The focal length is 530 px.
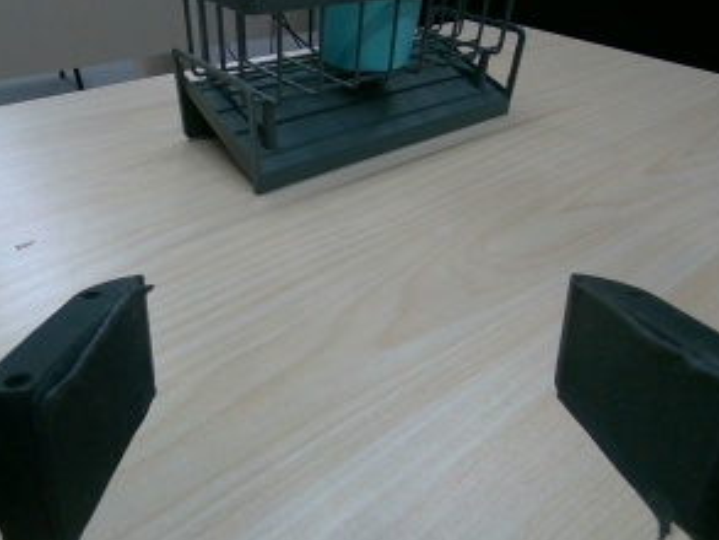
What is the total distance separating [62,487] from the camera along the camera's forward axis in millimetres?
66

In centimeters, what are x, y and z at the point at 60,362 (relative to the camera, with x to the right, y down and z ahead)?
(-4.0, 1.2, 6.7)

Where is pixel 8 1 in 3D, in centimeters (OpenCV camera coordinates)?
(-89.2, -68.4, 126.6)

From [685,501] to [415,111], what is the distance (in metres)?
0.34

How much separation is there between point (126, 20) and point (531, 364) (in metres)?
1.66

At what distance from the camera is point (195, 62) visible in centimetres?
32.7

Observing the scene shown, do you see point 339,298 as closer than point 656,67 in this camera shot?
Yes

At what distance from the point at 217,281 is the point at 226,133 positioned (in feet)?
0.37

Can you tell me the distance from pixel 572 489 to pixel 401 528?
0.06 metres

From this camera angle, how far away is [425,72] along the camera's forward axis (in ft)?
1.37

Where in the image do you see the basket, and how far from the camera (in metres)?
(347, 106), 0.363 metres

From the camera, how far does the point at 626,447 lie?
0.280 ft

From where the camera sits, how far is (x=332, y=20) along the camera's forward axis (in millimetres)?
327

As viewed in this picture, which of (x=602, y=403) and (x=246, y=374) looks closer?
(x=602, y=403)

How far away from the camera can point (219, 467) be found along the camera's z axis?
6.68 inches

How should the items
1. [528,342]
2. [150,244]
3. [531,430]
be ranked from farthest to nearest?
[150,244], [528,342], [531,430]

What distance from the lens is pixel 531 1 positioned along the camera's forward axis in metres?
1.18

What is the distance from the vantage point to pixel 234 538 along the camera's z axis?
152mm
